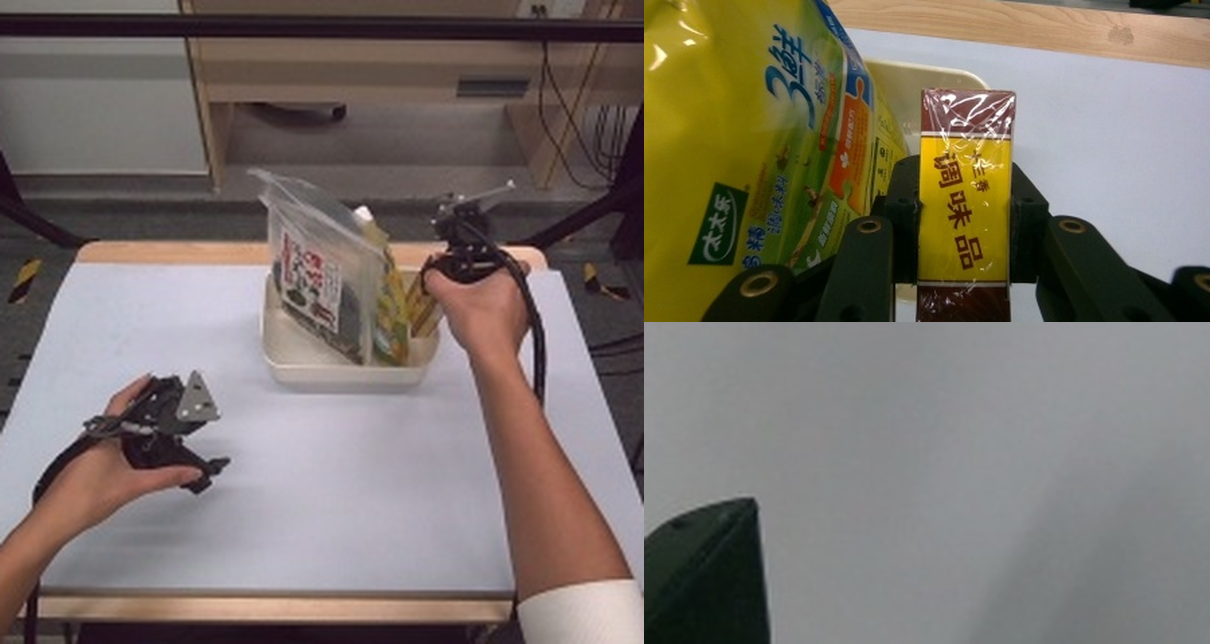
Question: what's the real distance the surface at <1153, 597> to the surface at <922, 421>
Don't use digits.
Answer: seven centimetres

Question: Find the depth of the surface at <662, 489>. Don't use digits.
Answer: nineteen centimetres

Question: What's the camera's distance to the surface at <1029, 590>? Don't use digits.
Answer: fifteen centimetres

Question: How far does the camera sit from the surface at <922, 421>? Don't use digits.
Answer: seventeen centimetres

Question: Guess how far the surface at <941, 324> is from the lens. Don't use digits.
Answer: eighteen centimetres

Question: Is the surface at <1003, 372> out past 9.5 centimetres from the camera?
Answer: yes

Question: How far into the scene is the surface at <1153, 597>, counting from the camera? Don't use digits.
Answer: fourteen centimetres

